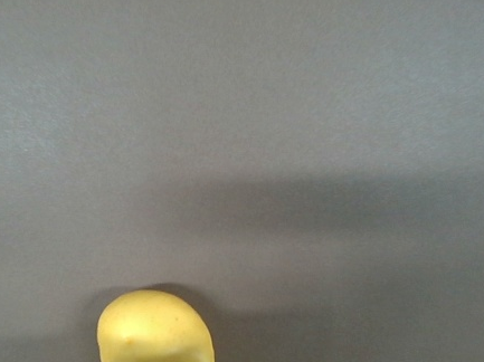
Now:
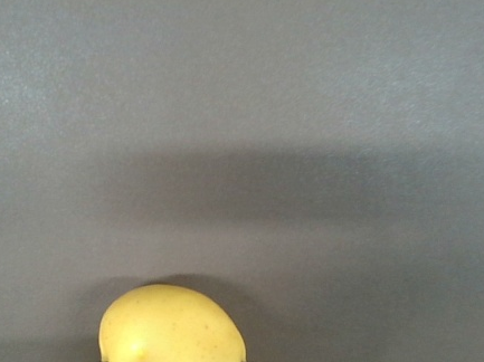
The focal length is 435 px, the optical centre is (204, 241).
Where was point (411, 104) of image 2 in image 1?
[343, 141]
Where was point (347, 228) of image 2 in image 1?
[297, 241]
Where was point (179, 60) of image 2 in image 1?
[156, 114]
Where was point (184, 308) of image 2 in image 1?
[163, 306]
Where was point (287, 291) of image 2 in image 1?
[251, 293]
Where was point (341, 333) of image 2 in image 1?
[298, 328]
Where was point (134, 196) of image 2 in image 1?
[124, 219]
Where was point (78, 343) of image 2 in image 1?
[81, 339]
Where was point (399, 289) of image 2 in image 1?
[344, 291]
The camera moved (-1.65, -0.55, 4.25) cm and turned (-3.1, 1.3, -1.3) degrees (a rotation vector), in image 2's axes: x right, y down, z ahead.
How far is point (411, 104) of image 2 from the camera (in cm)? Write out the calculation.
Same point in image 1: (343, 141)
Lens distortion: small
Corrected for the turn = (343, 141) rotated by (3.1, -1.3, 1.3) degrees = (337, 120)
Shift in x = 337 - 411 = -74 px
Pixels from centre = 337 - 204 = 133 px
Depth = (focal length × move right - pixels from centre × move ahead) / shift = (435 × (-1.65) - 133 × 4.25) / (-74) = (-717.75 - 565.25) / (-74) = -1283 / (-74) = 17.3 cm
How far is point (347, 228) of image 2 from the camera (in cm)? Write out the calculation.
Same point in image 1: (297, 241)
Lens distortion: small
Corrected for the turn = (297, 241) rotated by (3.1, -1.3, 1.3) degrees = (287, 219)
Shift in x = 287 - 347 = -60 px
Pixels from centre = 287 - 204 = 83 px
Depth = (focal length × move right - pixels from centre × move ahead) / shift = (435 × (-1.65) - 83 × 4.25) / (-60) = (-717.75 - 352.75) / (-60) = -1070.5 / (-60) = 17.8 cm
